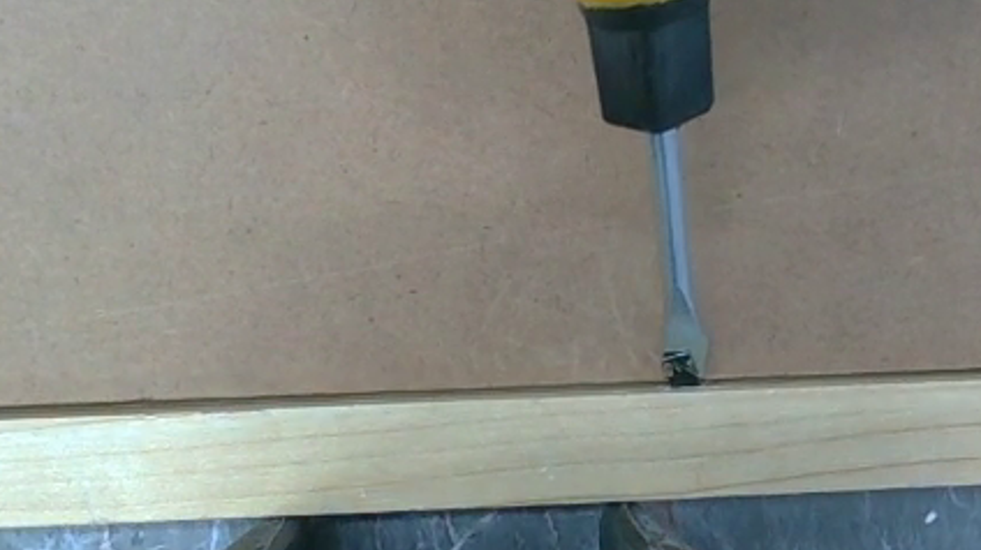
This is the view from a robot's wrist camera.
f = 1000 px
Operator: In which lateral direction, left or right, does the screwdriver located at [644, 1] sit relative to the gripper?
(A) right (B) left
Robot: A
